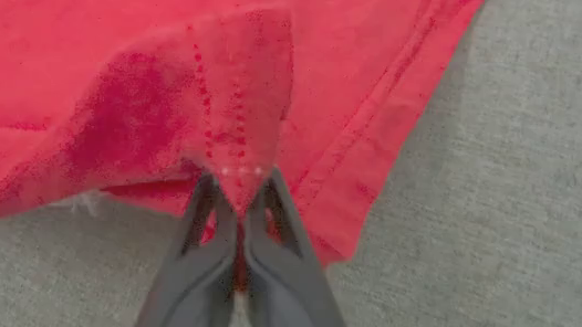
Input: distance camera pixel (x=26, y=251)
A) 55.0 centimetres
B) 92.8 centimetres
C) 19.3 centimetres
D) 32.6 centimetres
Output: C
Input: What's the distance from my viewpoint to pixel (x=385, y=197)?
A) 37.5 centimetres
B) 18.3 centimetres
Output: B
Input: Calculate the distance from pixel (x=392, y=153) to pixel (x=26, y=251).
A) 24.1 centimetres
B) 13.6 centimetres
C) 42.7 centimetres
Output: B
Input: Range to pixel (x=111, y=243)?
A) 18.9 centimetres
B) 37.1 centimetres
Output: A
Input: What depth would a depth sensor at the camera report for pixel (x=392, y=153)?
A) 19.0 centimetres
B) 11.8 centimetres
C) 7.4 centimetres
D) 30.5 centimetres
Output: A
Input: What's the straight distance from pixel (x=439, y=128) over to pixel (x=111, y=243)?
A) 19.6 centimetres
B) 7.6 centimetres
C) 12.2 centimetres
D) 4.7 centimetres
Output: C
